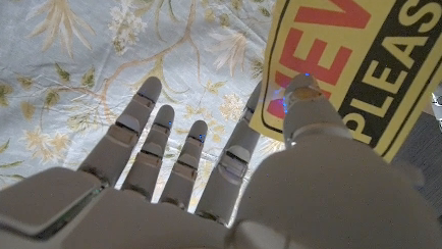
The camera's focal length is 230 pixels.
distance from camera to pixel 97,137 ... 52.4 centimetres
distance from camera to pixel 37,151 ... 47.0 centimetres
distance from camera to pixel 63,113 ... 46.2 centimetres
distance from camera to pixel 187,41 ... 52.9 centimetres
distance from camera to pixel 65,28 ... 41.6 centimetres
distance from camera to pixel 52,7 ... 39.5 centimetres
